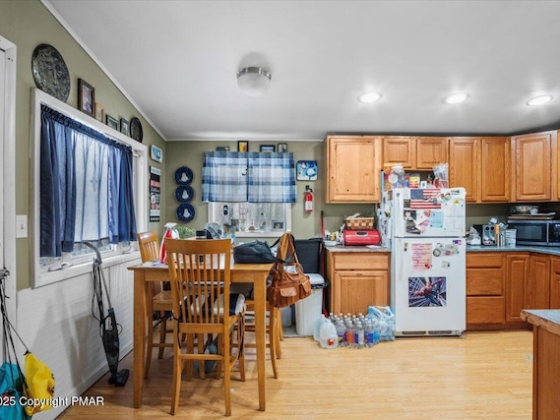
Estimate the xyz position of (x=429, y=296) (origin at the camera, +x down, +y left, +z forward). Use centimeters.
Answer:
(91, -158, 293)

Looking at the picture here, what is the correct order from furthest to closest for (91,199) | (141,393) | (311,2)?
(91,199) > (141,393) > (311,2)

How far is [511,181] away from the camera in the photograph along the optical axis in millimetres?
3330

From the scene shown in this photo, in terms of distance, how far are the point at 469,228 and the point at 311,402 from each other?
3027 mm

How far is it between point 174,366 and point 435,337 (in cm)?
261

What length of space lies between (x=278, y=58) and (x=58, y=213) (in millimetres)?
1825

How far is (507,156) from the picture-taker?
335 centimetres

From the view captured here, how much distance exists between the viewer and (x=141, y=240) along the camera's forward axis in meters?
2.42

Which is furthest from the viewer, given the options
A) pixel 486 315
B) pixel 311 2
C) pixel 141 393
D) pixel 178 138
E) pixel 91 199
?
pixel 178 138

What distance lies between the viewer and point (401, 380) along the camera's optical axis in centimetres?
219

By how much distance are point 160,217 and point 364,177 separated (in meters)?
2.61

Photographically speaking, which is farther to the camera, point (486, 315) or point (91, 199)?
point (486, 315)

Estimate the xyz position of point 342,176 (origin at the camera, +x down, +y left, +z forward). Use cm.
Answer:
(-41, -77, 346)

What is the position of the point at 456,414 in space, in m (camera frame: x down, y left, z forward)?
(1.33, -1.15, 1.80)

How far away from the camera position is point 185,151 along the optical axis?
3908 millimetres

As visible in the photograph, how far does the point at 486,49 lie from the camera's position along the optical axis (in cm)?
198

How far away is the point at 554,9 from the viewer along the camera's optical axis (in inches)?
64.0

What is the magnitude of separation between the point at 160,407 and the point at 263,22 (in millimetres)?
2615

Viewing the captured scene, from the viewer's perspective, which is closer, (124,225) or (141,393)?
(141,393)

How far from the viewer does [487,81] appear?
2.37 m

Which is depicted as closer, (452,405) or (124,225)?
(452,405)

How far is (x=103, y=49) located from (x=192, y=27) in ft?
2.55

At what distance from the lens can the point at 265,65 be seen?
2.26 metres
